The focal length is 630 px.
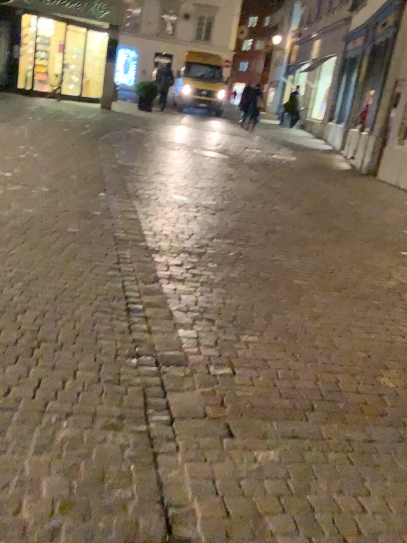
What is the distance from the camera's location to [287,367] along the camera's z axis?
3.33 m

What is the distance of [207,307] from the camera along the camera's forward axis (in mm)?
4016

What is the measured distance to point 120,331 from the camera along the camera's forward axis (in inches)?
135

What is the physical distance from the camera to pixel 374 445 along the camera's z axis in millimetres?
2679

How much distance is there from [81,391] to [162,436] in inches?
17.6

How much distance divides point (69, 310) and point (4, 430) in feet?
4.29

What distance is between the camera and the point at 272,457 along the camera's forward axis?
2464mm

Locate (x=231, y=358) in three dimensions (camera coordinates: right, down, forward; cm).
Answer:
(14, 46, 333)

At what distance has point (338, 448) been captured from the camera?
103 inches

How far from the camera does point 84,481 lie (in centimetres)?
212

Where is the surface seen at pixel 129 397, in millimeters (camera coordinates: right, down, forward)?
(-325, 553, 2752)

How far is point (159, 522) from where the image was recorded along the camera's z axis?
2001 mm

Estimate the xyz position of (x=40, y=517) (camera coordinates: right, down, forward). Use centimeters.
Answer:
(-50, 75, 191)

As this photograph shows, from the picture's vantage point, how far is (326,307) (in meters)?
4.39
